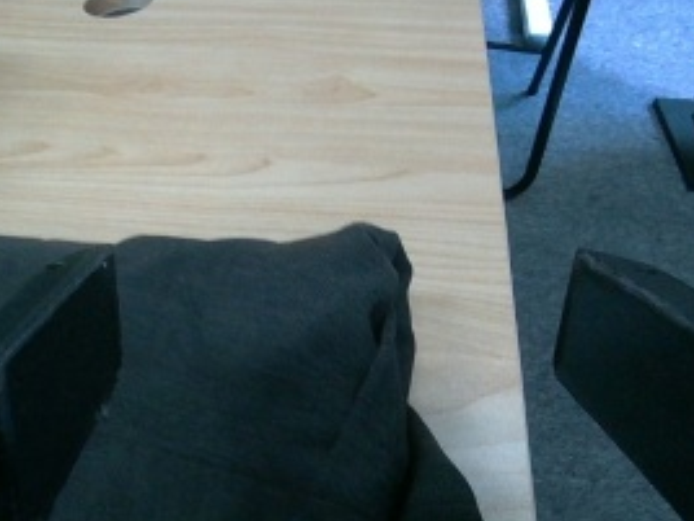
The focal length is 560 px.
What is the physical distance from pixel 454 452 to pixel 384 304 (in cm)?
6.9

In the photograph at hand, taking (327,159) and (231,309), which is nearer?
(231,309)

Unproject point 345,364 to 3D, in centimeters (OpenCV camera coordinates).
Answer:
(-0.1, 2.4, 13.1)

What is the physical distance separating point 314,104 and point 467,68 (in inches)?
3.63

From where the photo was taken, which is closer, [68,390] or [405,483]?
[68,390]

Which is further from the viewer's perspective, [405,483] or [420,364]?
[420,364]

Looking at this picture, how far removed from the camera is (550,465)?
802 millimetres

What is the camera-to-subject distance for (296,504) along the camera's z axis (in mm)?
117

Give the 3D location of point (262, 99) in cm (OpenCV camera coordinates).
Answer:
(-4.6, -8.7, 30.2)

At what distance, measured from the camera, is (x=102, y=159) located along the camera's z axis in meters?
0.267

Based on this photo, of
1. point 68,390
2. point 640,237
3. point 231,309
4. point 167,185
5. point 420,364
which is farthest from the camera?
point 640,237

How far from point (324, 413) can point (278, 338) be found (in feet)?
0.072

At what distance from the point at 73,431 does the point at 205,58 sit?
0.299m

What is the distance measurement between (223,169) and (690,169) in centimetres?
119.7

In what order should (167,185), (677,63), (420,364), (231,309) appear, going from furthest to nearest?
1. (677,63)
2. (167,185)
3. (420,364)
4. (231,309)

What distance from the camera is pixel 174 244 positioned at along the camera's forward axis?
174 mm

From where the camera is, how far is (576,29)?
0.934 metres

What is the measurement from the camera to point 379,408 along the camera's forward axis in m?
0.127

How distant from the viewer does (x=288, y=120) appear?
29.1 centimetres

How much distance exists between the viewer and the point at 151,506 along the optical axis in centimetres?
12.2

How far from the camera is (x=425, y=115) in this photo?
0.971ft

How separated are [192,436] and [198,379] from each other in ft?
0.049

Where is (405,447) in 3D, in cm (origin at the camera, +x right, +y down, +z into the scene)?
(1.3, 4.2, 13.0)
